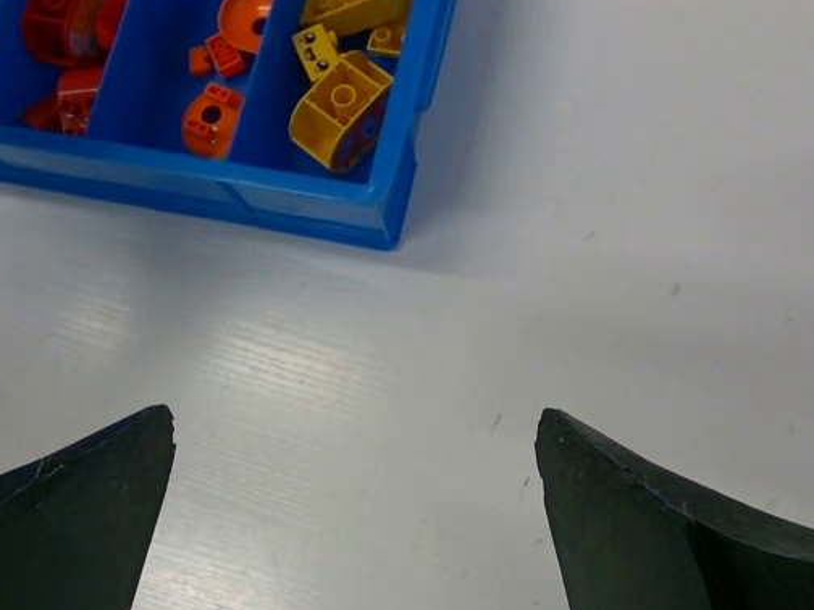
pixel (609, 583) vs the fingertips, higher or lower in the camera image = lower
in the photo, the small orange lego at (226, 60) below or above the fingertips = above
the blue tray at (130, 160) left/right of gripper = left
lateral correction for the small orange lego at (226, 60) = left
